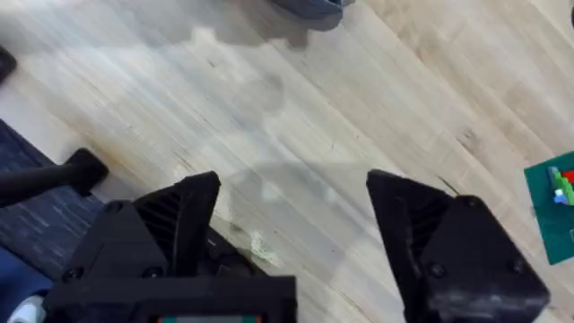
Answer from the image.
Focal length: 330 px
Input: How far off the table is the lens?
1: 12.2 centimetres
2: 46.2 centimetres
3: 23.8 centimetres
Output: 2
